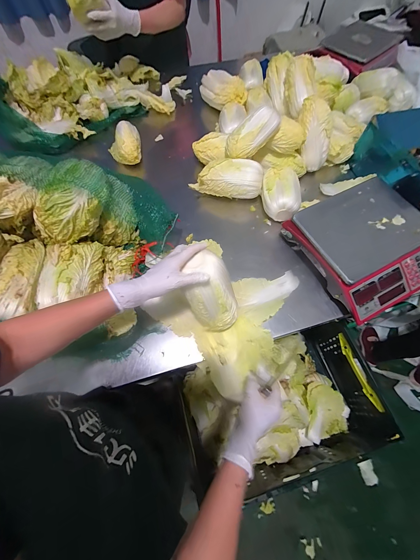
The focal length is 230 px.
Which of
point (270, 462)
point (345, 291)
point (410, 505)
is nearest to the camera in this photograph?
point (345, 291)

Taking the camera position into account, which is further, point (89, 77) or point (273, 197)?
point (89, 77)

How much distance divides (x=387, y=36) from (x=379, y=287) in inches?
45.09

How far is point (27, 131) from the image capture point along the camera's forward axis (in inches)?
30.42

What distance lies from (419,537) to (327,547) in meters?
0.459

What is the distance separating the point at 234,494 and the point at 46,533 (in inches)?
9.53

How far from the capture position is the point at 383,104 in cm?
83.4

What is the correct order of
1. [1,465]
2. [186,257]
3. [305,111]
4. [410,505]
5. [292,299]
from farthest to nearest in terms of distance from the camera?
[410,505]
[305,111]
[292,299]
[186,257]
[1,465]

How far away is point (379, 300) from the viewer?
0.551 meters

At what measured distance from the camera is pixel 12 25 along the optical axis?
114.9 centimetres

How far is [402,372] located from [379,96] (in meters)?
1.300

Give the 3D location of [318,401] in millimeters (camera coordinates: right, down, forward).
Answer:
(383, 430, 820)

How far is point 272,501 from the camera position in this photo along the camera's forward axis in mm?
1078

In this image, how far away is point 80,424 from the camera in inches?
11.11

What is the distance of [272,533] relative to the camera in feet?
3.732

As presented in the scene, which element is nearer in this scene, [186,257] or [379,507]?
[186,257]

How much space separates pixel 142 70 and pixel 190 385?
1.285 m

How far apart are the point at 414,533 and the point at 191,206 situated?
181.1 cm

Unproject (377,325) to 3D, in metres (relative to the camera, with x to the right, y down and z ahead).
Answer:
(0.943, 0.254, 1.308)

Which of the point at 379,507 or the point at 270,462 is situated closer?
the point at 270,462

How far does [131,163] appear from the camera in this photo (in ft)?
2.597

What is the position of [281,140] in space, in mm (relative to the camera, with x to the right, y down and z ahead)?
(213, -414, 690)

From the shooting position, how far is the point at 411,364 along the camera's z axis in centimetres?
124.8
